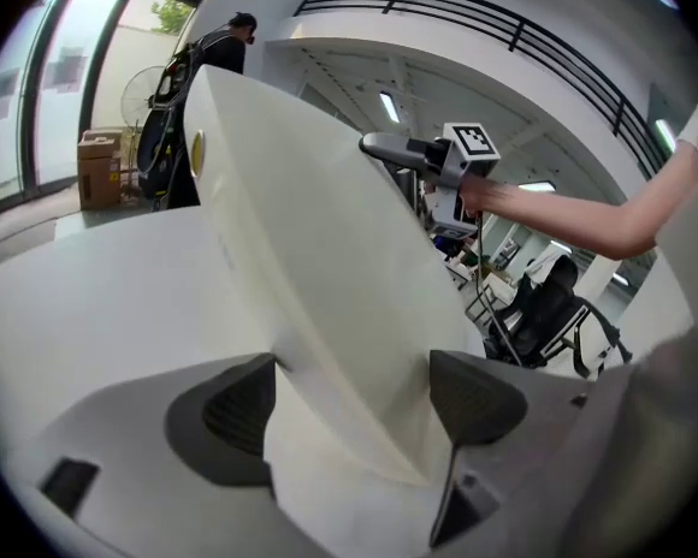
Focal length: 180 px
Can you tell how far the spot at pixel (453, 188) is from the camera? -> About 187mm from the camera.
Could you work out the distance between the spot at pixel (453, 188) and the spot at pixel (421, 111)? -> Around 4055mm.
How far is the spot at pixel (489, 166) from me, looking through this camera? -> I'd say 175mm.
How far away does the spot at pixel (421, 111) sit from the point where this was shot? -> Looks like 2483mm.
